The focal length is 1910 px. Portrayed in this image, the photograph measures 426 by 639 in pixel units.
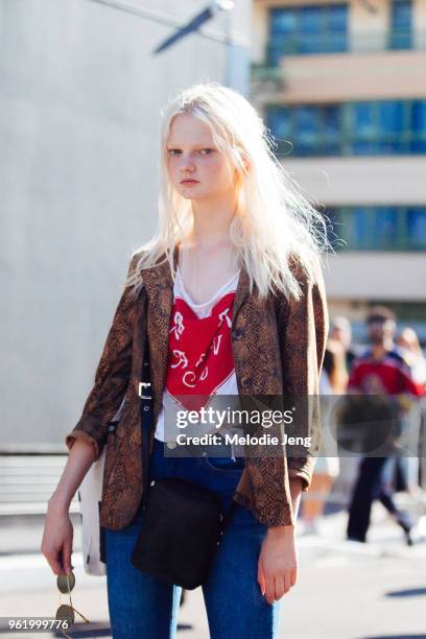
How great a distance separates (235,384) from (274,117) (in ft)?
166

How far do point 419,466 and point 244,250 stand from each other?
50.0ft

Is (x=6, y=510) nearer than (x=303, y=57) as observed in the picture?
Yes

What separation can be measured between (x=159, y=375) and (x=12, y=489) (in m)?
9.70

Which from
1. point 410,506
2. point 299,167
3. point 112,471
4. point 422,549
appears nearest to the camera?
point 112,471

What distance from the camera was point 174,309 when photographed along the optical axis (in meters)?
4.18

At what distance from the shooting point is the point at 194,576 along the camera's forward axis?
3.87 meters

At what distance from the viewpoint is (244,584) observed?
3.84 metres

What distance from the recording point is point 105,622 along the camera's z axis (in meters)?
9.20

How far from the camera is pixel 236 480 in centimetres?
394

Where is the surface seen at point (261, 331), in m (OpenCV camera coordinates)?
(0.10, 0.02, 3.97)

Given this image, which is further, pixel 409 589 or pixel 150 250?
pixel 409 589

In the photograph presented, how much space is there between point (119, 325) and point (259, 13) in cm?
5152

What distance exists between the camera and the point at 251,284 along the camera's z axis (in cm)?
407

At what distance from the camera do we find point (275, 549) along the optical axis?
383 cm

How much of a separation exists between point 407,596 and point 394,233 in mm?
42532

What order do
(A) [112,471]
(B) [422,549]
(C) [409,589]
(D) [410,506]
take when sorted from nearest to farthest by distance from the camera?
1. (A) [112,471]
2. (C) [409,589]
3. (B) [422,549]
4. (D) [410,506]

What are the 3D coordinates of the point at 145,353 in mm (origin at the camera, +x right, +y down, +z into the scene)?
(-146, 73, 4141)

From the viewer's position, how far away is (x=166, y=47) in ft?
50.7

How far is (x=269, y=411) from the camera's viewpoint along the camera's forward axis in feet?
12.8

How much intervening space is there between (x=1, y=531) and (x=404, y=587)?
310 centimetres

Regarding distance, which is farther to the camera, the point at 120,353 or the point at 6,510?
the point at 6,510

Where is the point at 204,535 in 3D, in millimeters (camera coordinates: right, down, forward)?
(-18, 437, 3876)
